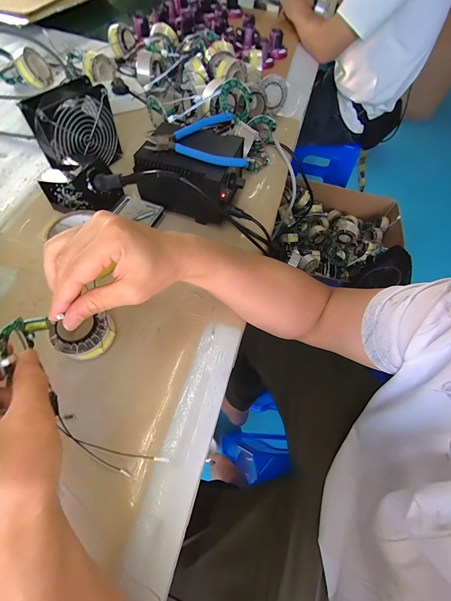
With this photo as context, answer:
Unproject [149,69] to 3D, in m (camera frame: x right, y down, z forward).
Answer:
(-0.162, -0.491, 0.558)

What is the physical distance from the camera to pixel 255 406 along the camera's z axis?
1031 mm

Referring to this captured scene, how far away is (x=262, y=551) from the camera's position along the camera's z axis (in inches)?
13.24

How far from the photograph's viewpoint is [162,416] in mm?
296

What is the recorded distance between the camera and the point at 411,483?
0.278m

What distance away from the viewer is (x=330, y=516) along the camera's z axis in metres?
0.365

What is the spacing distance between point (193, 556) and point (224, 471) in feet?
1.451

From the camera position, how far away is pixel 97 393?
0.301 metres

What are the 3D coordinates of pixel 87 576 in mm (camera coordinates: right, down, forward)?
(-97, 193, 183)

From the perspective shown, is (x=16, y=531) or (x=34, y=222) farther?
(x=34, y=222)

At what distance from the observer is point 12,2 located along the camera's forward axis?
1.097 m

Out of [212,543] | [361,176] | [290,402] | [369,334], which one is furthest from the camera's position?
[361,176]

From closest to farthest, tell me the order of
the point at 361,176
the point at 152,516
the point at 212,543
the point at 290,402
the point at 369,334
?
the point at 152,516, the point at 369,334, the point at 212,543, the point at 290,402, the point at 361,176

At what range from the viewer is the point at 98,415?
0.287m

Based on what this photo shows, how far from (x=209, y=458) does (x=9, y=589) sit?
0.786 m

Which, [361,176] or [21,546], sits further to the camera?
[361,176]

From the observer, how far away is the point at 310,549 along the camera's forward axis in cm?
34.4

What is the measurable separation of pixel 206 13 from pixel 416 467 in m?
1.220

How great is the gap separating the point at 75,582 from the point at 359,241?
3.314 feet

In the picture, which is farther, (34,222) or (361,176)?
(361,176)

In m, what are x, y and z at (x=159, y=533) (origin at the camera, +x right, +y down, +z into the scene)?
(-0.063, 0.222, 0.249)

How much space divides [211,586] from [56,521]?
260mm

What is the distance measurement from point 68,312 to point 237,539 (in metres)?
0.357
